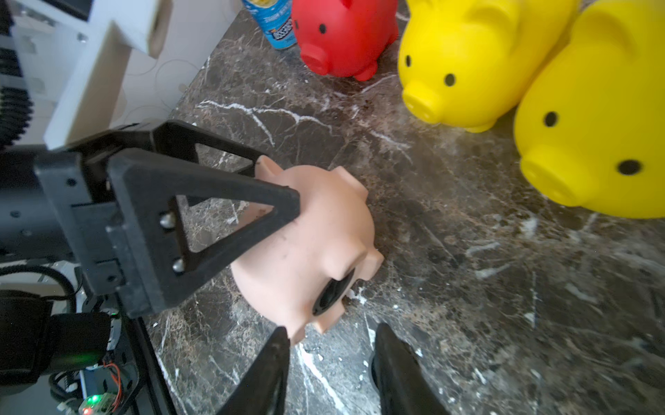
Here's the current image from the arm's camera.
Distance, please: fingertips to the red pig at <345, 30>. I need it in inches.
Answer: 9.3
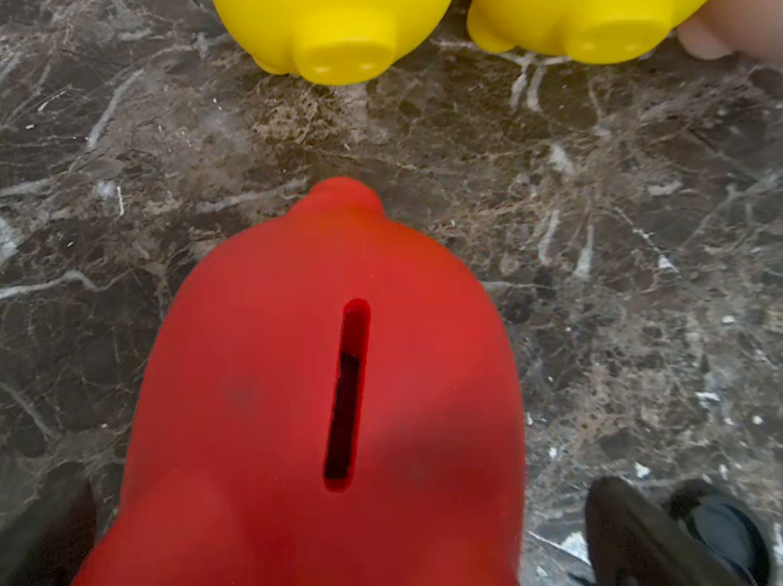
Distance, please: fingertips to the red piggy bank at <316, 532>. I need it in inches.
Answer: 0.4
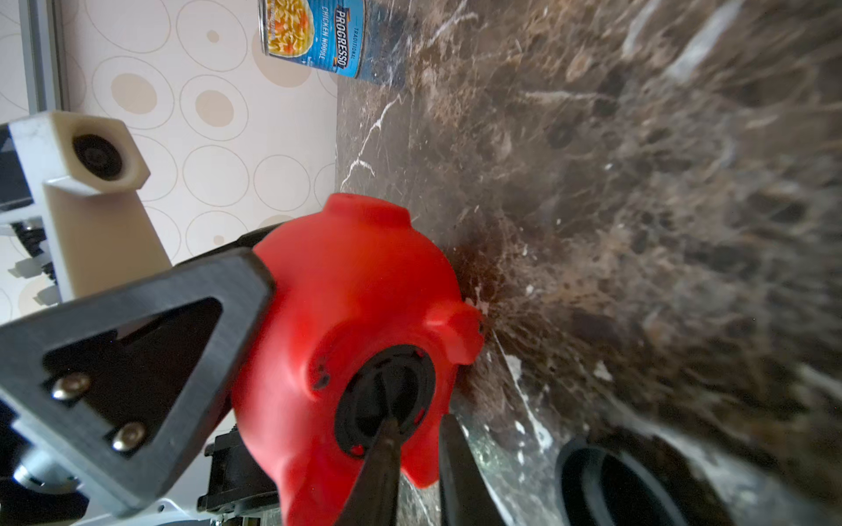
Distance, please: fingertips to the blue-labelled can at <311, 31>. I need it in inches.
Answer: 15.7
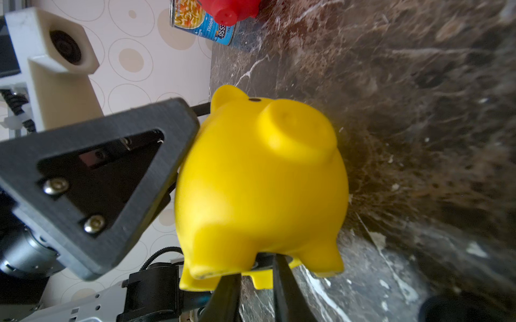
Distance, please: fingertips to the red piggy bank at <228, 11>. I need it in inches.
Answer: 9.5
